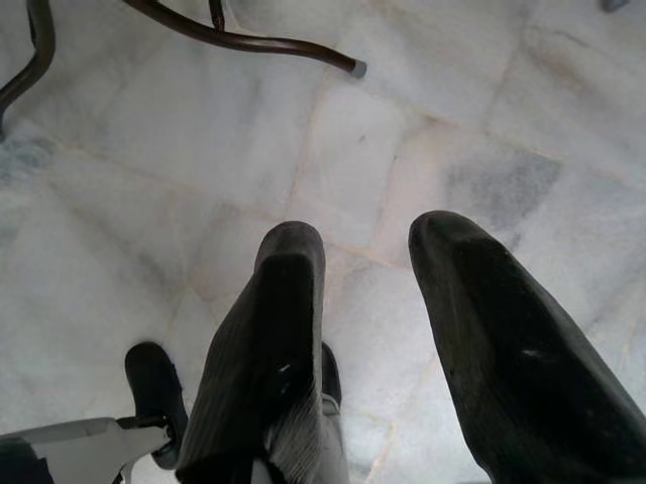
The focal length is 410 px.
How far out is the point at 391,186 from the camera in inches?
26.03

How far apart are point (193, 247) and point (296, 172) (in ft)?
0.683

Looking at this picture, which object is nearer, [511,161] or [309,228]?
[309,228]

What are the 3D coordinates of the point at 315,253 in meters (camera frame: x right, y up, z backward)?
(-0.003, -0.003, -0.089)

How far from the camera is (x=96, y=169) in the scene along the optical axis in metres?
0.685

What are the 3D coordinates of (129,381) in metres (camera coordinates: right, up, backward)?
(-0.306, -0.219, -0.612)

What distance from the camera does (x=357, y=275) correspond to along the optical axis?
649 millimetres

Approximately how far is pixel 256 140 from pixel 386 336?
1.254 feet

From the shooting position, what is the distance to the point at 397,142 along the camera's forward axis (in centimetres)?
66.8

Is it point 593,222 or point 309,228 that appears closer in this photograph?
point 309,228

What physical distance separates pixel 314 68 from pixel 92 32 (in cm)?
42.8

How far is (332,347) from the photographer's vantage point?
64.1 cm

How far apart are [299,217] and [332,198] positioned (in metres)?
0.062

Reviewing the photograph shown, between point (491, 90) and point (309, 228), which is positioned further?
point (491, 90)

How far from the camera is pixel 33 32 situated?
0.528 metres

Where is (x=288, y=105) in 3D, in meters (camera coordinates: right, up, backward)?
(-0.071, 0.224, -0.681)

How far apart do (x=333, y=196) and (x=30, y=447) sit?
1.582 feet

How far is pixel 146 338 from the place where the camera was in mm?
646

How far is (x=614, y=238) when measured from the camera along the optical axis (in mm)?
649

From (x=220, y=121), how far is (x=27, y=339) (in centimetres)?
48.2

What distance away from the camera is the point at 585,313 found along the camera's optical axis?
643 mm
